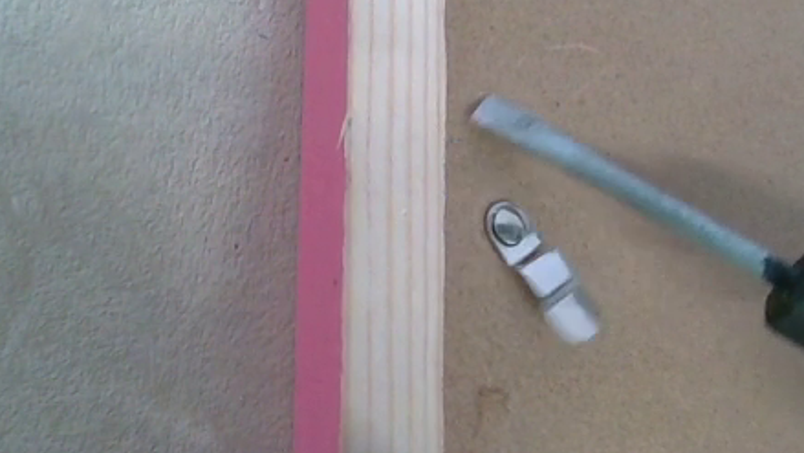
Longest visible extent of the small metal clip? about 2.5 cm
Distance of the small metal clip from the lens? about 10.6 cm
